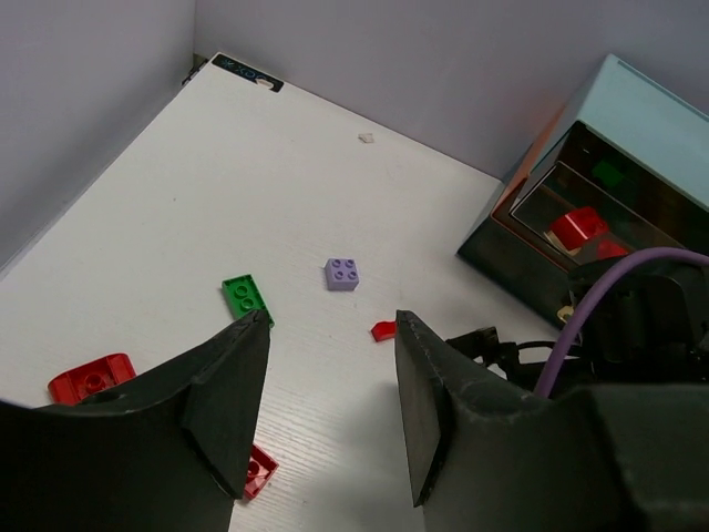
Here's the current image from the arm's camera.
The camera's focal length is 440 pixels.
(1) To place a caption next to the red lego brick at pixel [112, 370] outside the gap between the red lego brick at pixel [112, 370] and the gripper, should it sit to the left or right of the red lego brick at pixel [112, 370]? Answer in JSON.
Solution: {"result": "left"}
(2) As the wrist camera sees it, which direction, left or right, brings the gripper toward contact with the red lego brick at pixel [112, 370]? Answer in JSON.
Solution: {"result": "left"}
(3) If the photo were rotated 90 degrees clockwise, which would be further right: the lavender lego at pixel [340, 270] or the red lego brick at pixel [112, 370]? Answer in JSON.
Solution: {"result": "the lavender lego"}
